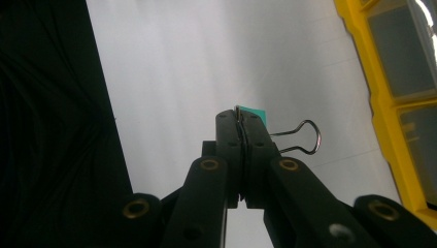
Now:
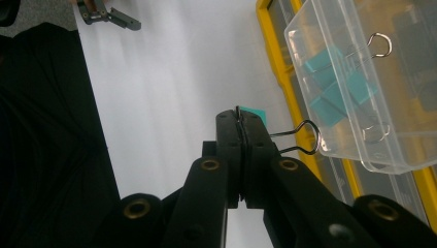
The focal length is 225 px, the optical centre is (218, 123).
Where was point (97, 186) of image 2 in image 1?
[109, 169]
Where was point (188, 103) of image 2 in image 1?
[219, 61]
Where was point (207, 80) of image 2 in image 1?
[246, 28]
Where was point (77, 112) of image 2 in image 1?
[86, 80]
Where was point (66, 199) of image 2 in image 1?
[74, 184]
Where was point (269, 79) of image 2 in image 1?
[333, 26]
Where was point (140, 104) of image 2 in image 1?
[157, 63]
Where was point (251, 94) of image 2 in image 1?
[308, 48]
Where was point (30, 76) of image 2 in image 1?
[31, 36]
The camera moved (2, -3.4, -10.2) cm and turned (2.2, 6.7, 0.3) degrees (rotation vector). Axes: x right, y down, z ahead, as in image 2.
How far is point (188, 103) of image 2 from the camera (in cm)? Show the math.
Same point in image 1: (219, 61)
Lens distortion: small
Without the rotation = (219, 61) rotated by (-2.2, -6.7, -0.3) degrees = (192, 70)
Parallax in y = 70 - 103 = -33 px
Pixels from centre = 70 - 123 = -53 px
Depth = (focal length * move down - pixels from centre * move ahead) / parallax = (225 * (-3.4) - (-53) * (-10.2)) / (-33) = (-765 - 540.6) / (-33) = -1305.6 / (-33) = 39.6 cm
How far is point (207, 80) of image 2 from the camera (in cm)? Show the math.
Same point in image 1: (246, 28)
Lens distortion: small
Without the rotation = (246, 28) rotated by (-2.2, -6.7, -0.3) degrees = (219, 39)
Parallax in y = 39 - 80 = -41 px
Pixels from centre = 39 - 123 = -84 px
Depth = (focal length * move down - pixels from centre * move ahead) / parallax = (225 * (-3.4) - (-84) * (-10.2)) / (-41) = (-765 - 856.8) / (-41) = -1621.8 / (-41) = 39.6 cm
